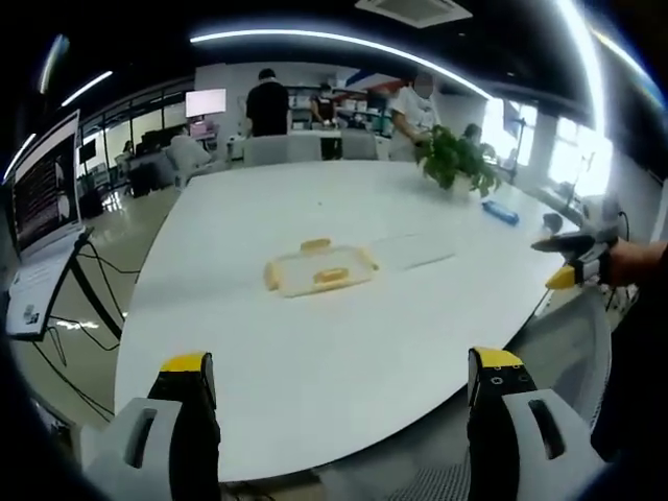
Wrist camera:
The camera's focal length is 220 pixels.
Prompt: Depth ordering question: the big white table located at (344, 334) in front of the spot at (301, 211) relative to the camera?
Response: Yes.

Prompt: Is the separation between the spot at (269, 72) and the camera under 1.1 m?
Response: No.

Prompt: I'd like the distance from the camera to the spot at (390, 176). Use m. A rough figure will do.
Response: Approximately 1.01 m.

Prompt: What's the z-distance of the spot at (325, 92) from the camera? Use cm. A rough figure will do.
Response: Approximately 398 cm.

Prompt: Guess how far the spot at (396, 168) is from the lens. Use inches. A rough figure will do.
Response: Approximately 47 in.

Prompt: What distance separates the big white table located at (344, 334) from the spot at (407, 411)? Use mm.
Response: Approximately 140 mm.

